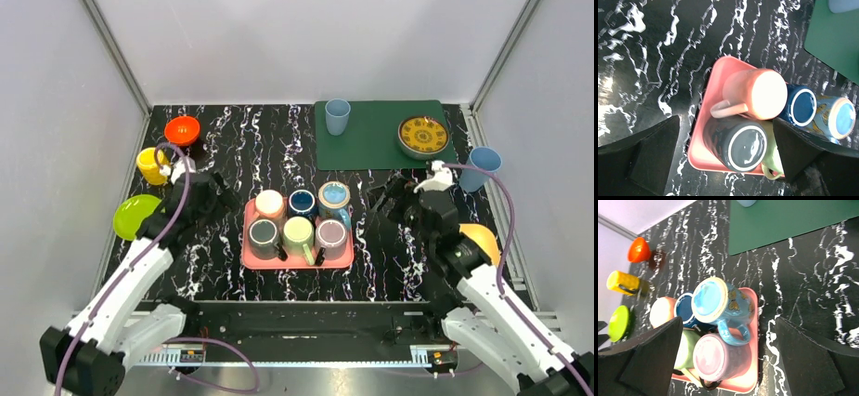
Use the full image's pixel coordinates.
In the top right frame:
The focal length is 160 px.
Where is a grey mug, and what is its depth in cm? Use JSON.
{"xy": [742, 147], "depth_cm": 23.7}
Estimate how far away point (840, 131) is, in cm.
30.5
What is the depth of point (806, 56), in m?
0.414
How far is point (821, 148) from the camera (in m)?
0.076
